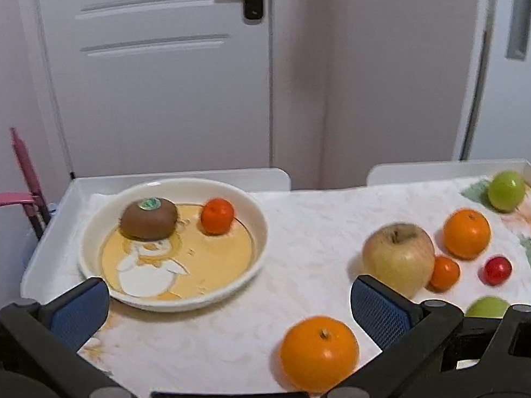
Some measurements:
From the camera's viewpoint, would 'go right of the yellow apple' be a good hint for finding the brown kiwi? no
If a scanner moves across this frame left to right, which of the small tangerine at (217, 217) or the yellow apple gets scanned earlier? the small tangerine
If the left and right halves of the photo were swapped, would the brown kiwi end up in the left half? no
